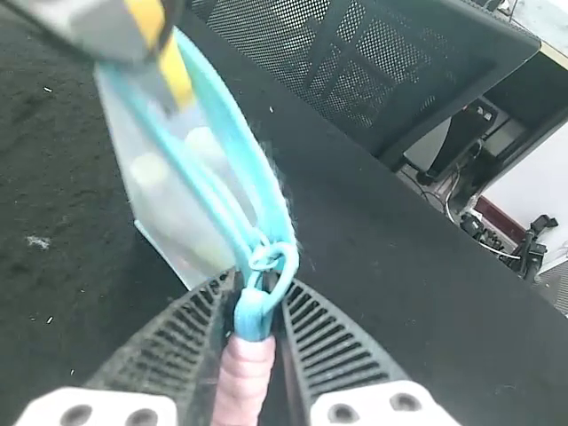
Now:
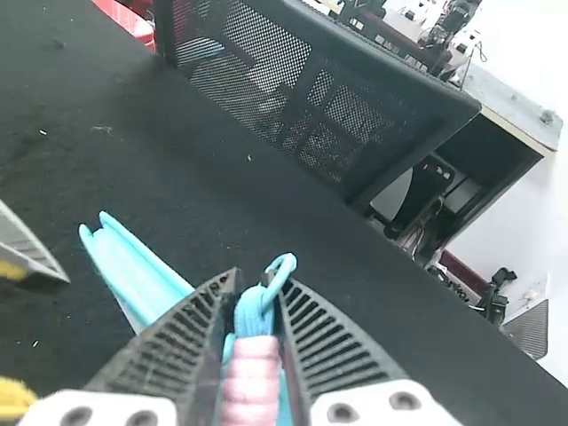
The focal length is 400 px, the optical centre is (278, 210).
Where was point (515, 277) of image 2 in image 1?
[556, 224]
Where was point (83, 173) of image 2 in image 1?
[92, 134]
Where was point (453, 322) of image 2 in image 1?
[493, 288]
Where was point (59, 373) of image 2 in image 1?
[75, 351]
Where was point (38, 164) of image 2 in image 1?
[44, 125]
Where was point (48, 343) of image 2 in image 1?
[62, 319]
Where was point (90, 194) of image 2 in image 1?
[101, 157]
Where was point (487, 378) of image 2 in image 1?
[527, 348]
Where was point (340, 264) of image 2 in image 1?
[369, 226]
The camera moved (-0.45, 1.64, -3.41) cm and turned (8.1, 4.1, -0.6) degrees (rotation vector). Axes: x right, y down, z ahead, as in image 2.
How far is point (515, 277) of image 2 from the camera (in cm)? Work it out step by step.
Match in image 1: (556, 224)
Lens distortion: small
With the camera's turn undone = (556, 224) rotated by (-8.1, -4.1, 0.6) degrees = (519, 282)
Disparity in y = 282 - 277 = 5 px, too small to triangulate
Estimated depth ~ 159.1 cm
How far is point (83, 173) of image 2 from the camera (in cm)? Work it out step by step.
Match in image 1: (92, 134)
Lens distortion: small
With the camera's turn undone = (92, 134) rotated by (-8.1, -4.1, 0.6) degrees = (60, 188)
Disparity in x = 60 - 83 = -23 px
Pixels from centre = 60 - 278 = -218 px
Depth = (focal length * move right - pixels from centre * move ahead) / disparity = (400 * (-0.45) - (-218) * (-3.41)) / (-23) = (-180 - 743.38) / (-23) = -923.38 / (-23) = 40.1 cm
